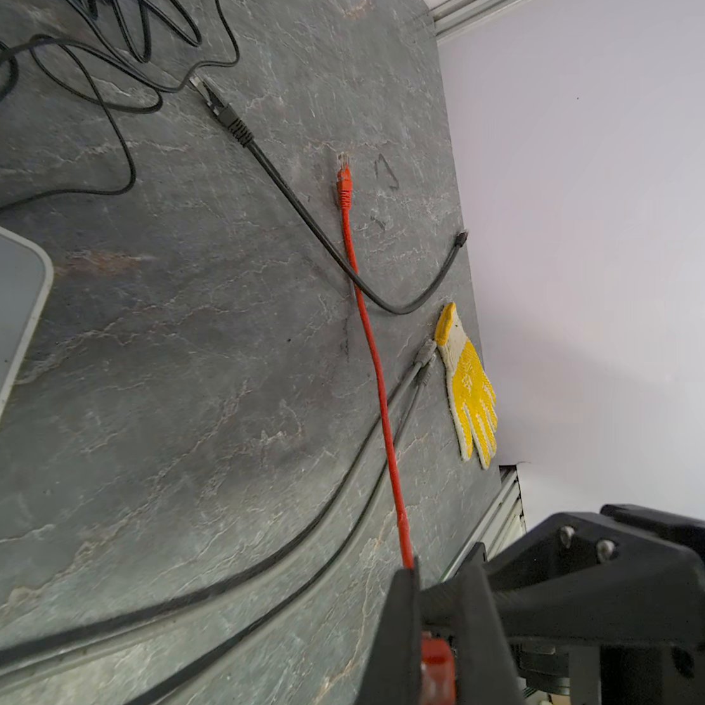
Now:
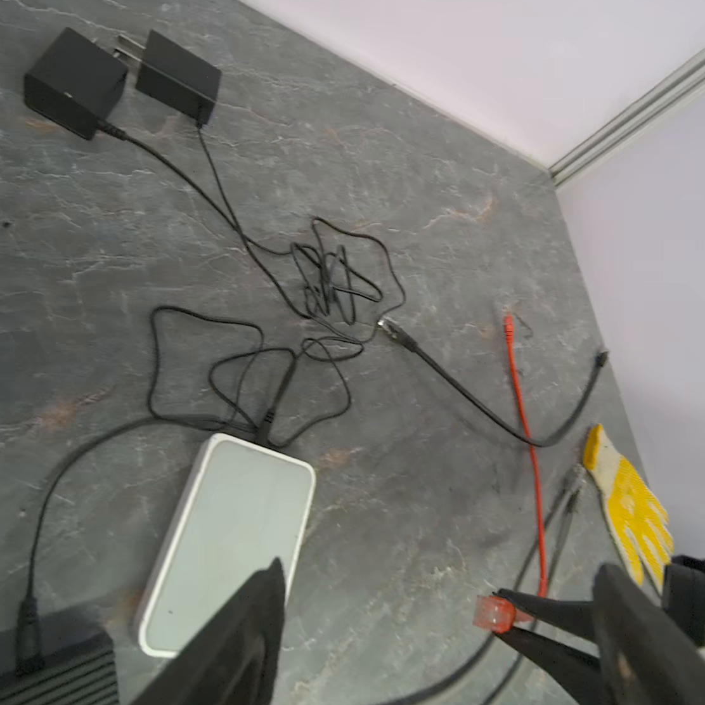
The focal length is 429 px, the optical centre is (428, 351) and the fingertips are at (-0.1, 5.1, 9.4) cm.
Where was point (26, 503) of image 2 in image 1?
out of view
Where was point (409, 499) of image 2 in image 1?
[229, 344]
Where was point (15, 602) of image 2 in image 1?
out of view
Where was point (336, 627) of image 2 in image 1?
[97, 507]
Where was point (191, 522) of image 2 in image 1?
out of view
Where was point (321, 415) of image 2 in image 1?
[73, 185]
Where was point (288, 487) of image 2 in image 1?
out of view
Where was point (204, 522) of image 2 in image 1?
out of view
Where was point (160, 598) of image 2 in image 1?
out of view
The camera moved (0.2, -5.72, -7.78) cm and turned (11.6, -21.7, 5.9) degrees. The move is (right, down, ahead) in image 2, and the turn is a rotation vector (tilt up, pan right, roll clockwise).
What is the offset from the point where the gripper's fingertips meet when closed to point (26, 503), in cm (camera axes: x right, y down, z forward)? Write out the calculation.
Match in image 1: out of view, so can't triangulate
Depth ≈ 20.6 cm
Right of the camera ≈ -19.4 cm
Down from the camera ≈ 6.8 cm
Offset = (right, down, depth) - fingertips = (-19.4, 6.8, 20.6) - (-0.1, 5.1, 9.4) = (-19.3, 1.7, 11.2) cm
Between the fingers? no
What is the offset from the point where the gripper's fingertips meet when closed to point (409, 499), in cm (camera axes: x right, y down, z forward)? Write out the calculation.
Match in image 1: (229, 344)
Lens distortion: small, but non-square pixels can throw off triangulation
Depth ≈ 35.2 cm
Right of the camera ≈ -1.6 cm
Down from the camera ≈ 11.4 cm
Offset = (right, down, depth) - fingertips = (-1.6, 11.4, 35.2) - (-0.1, 5.1, 9.4) = (-1.5, 6.3, 25.8) cm
Between the fingers? no
